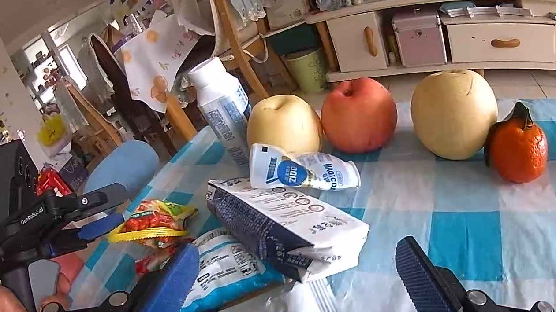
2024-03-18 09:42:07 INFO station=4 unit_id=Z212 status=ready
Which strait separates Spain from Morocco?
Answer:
The Strait of Gibraltar
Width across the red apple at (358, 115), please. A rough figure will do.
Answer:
0.07 meters
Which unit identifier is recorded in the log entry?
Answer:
Z212
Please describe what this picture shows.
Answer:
Several round fruits, a white bottle, a carton and assorted packages rest on a blue and white checked tablecloth, with gripper parts visible in the foreground and furniture behind.
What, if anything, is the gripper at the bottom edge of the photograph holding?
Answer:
Nothing clearly visible
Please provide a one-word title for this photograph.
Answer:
Tabletop
